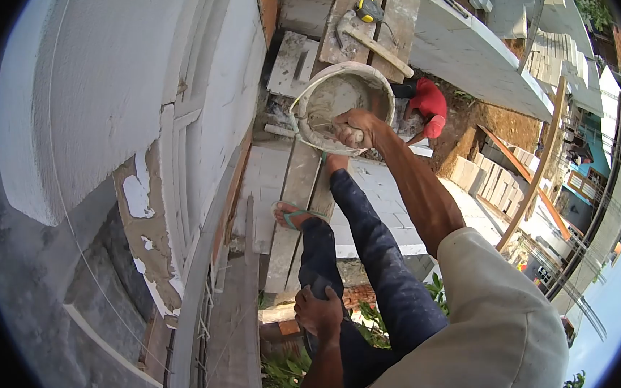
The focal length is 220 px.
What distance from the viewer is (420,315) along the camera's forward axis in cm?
44.8

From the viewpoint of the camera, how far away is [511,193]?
6.918ft

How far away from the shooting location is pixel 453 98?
8.013 ft

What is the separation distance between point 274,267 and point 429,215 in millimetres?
941

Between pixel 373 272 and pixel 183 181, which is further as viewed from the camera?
pixel 373 272

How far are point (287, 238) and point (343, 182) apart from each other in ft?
1.348

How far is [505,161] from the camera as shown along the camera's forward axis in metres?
2.308

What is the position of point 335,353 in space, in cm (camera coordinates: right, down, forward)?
(5.0, 34.7, 39.0)

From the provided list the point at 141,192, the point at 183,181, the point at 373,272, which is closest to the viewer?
the point at 141,192

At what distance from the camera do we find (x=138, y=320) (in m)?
1.153

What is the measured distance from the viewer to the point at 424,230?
0.324 m

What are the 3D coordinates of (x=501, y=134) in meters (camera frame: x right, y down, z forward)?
(3.189, -0.951, 2.593)

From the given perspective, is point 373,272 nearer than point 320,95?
Yes

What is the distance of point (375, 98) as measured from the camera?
2.161ft

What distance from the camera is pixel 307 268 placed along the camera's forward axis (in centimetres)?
69.2

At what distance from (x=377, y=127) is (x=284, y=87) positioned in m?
1.535

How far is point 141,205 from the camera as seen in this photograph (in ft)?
0.877

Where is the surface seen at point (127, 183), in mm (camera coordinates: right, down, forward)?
(-271, -11, 247)

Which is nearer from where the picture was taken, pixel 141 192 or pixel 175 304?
pixel 141 192

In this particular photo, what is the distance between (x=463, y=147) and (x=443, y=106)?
1.345 m

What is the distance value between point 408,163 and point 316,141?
1.028 ft

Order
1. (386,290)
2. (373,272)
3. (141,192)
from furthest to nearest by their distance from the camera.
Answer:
(373,272)
(386,290)
(141,192)

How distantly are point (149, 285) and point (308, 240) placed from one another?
1.884 feet
